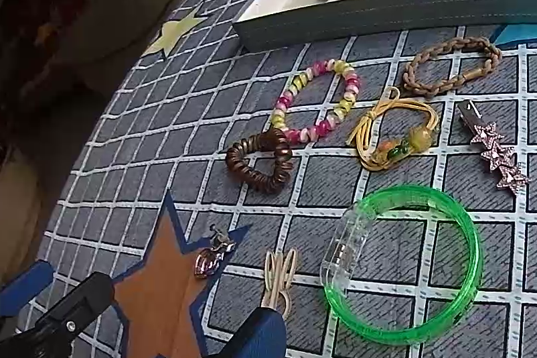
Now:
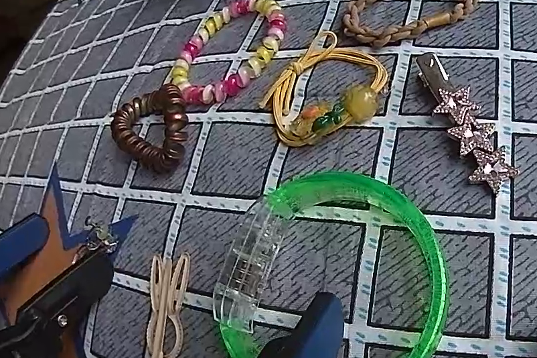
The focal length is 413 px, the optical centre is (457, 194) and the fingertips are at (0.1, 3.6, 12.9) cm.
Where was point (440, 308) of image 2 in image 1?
[476, 269]
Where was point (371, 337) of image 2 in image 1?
[431, 294]
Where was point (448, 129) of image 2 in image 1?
[481, 153]
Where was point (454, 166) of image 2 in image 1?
[486, 178]
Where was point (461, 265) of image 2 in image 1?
[492, 243]
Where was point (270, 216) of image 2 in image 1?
[359, 219]
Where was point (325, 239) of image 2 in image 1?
[398, 232]
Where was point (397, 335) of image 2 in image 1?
[448, 292]
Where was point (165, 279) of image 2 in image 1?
[277, 266]
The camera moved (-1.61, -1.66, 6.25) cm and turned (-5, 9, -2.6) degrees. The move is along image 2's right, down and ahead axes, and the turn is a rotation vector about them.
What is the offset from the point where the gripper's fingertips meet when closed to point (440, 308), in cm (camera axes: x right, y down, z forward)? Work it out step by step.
Match in image 1: (476, 269)
Lens distortion: small
Without the rotation = (476, 269) rotated by (5, -9, 2.6) degrees = (408, 232)
Disparity in y = 232 - 308 = -76 px
Pixels from centre = 232 - 194 = 38 px
Depth = (focal length * move down - pixels from centre * move ahead) / disparity = (413 * (-1.66) - 38 * 6.25) / (-76) = (-685.58 - 237.5) / (-76) = -923.08 / (-76) = 12.1 cm
Right of the camera = (x - centre x) * depth / focal length = (440 - 457) * 12.1 / 413 = -0.5 cm
Down from the camera = (y - centre y) * depth / focal length = (308 - 194) * 12.1 / 413 = 3.3 cm
Offset = (right, down, depth) - fingertips = (-0.5, 3.3, 12.1) - (0.1, 3.6, 12.9) = (-0.6, -0.3, -0.8) cm
Would closing now pinch that exact spot? yes
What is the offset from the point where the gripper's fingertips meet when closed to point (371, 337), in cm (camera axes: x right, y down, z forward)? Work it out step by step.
Match in image 1: (431, 294)
Lens distortion: small
Without the rotation = (431, 294) rotated by (5, -9, 2.6) degrees = (362, 256)
Disparity in y = 256 - 337 = -81 px
Pixels from centre = 256 - 194 = 62 px
Depth = (focal length * move down - pixels from centre * move ahead) / disparity = (413 * (-1.66) - 62 * 6.25) / (-81) = (-685.58 - 387.5) / (-81) = -1073.08 / (-81) = 13.2 cm
Right of the camera ≈ -2.9 cm
Down from the camera ≈ 4.8 cm
Offset = (right, down, depth) - fingertips = (-2.9, 4.8, 13.2) - (0.1, 3.6, 12.9) = (-3.0, 1.2, 0.3) cm
Would closing now pinch that exact spot? maybe
